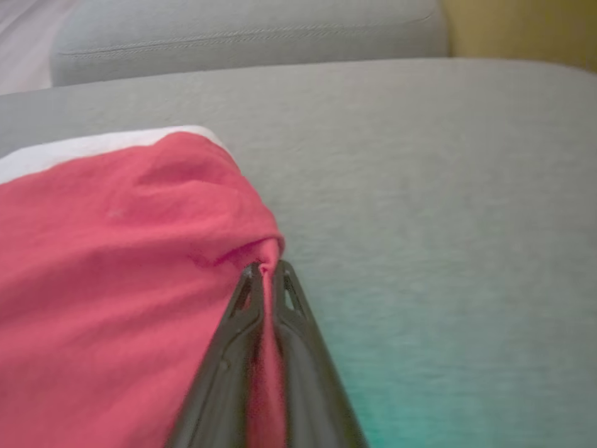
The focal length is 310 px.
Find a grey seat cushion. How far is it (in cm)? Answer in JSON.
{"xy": [130, 36], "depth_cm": 39.9}
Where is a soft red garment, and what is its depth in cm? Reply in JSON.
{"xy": [38, 326], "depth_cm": 12.5}
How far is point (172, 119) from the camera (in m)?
0.224
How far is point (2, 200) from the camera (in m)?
0.166
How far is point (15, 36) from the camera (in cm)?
135.9
